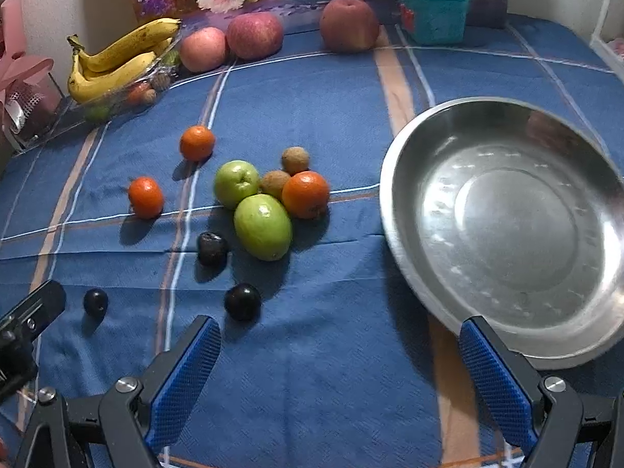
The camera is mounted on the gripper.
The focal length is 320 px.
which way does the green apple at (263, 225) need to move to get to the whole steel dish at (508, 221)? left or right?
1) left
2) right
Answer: 2) right
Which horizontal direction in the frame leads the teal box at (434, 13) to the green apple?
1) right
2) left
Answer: 2) left
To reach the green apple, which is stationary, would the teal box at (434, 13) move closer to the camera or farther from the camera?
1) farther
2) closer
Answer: 2) closer
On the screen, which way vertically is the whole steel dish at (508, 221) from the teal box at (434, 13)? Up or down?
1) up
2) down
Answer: 2) down
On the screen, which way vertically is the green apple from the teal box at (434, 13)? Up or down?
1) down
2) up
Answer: 1) down
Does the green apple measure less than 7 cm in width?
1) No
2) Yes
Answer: 2) Yes
